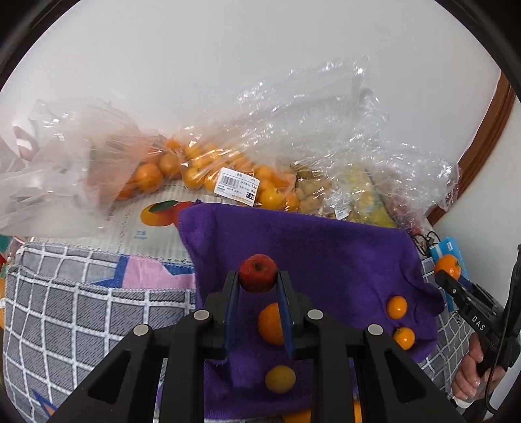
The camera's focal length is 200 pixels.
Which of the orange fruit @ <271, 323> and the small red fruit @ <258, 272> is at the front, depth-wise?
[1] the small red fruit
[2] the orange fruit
[1] the small red fruit
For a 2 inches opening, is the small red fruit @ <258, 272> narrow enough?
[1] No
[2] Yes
[2] Yes
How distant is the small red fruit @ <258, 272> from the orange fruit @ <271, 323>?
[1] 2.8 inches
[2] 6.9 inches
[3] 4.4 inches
[1] 2.8 inches
